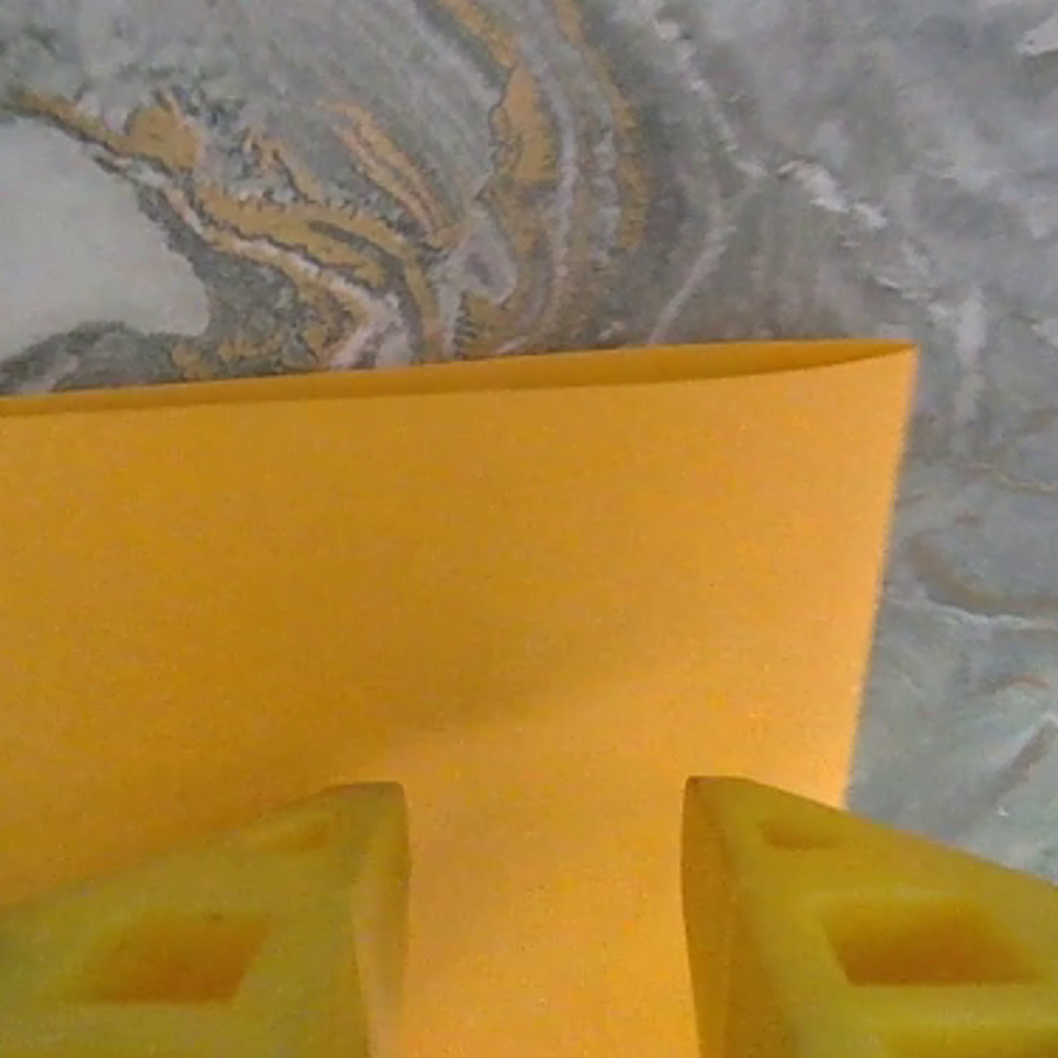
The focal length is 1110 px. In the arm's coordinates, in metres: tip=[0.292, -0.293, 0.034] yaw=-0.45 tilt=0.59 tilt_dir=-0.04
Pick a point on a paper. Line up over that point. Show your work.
Paper: at (399, 565)
Spot straight below the gripper: (446, 752)
Error right in the image ~ -0.005 m
Error up in the image ~ 0.021 m
Image right, in the arm's axes = (cos(yaw), sin(yaw)) = (cos(-0.45), sin(-0.45)) = (0.900, -0.435)
Image up, in the arm's axes = (-sin(yaw), cos(yaw)) = (0.435, 0.900)
Move = error right * image right + error up * image up = -0.005 * (0.900, -0.435) + 0.021 * (0.435, 0.900) = (0.005, 0.021) m
New position = tip + move = (0.292, -0.293) + (0.005, 0.021) = (0.297, -0.272) m
Distance to move = sqrt(0.005**2 + 0.021**2) = 0.022 m
Lined up already (within 0.02 m)? 0.022 >= 0.02, so no
